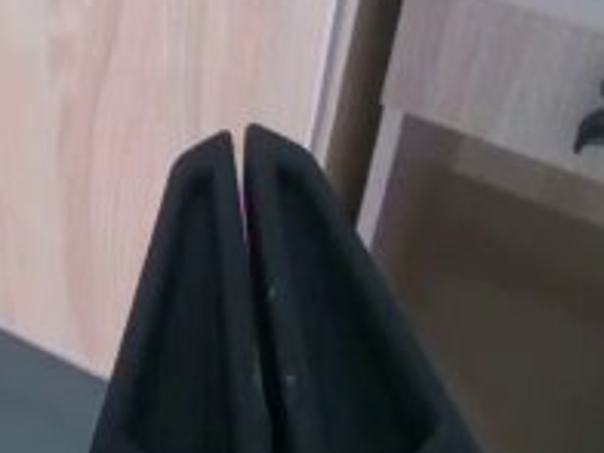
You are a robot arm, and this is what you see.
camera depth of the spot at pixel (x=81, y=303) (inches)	39.1
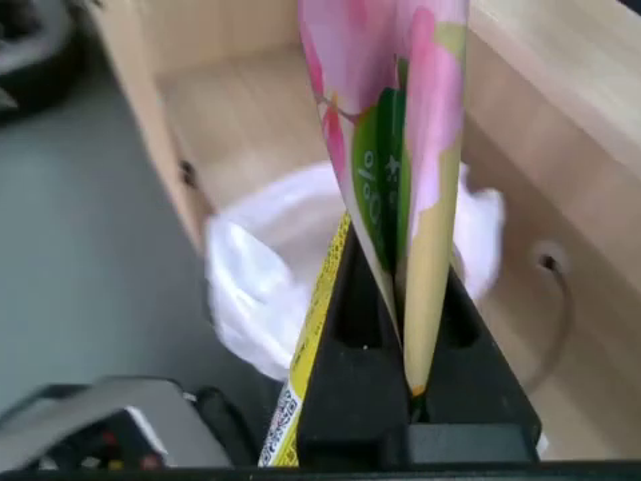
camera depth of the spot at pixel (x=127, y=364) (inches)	45.9
